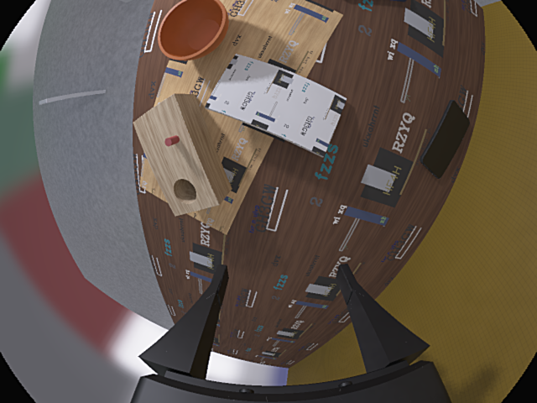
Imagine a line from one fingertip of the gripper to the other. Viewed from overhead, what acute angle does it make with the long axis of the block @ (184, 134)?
roughly 71°

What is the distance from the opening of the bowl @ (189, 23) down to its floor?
roughly 4.7 centimetres

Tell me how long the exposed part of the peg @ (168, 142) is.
roughly 2.0 centimetres

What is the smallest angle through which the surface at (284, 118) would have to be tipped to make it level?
roughly 23°

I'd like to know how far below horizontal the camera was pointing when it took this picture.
roughly 61°

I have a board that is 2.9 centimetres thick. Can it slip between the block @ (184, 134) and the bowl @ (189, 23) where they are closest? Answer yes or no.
yes

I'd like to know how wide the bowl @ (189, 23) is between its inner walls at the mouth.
roughly 10.2 centimetres

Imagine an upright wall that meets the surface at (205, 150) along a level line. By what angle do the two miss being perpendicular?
roughly 90°

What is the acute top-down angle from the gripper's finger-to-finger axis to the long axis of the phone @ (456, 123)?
roughly 65°

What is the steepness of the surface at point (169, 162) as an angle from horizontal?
roughly 0°

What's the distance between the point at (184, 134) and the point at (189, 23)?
roughly 19.8 centimetres

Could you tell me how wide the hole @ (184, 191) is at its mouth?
roughly 4.3 centimetres

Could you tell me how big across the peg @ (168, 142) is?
roughly 1.2 centimetres

